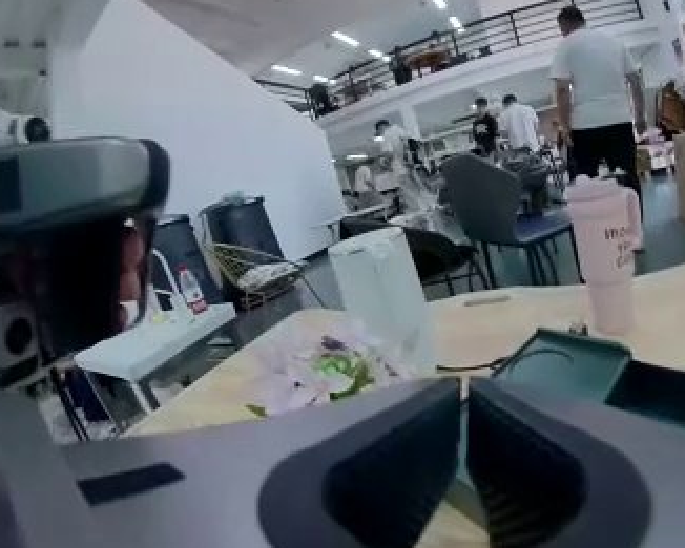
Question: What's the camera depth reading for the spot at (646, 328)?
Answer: 1.2 feet.

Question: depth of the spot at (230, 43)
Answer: 18.9 feet.

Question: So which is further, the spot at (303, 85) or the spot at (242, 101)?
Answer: The spot at (303, 85).

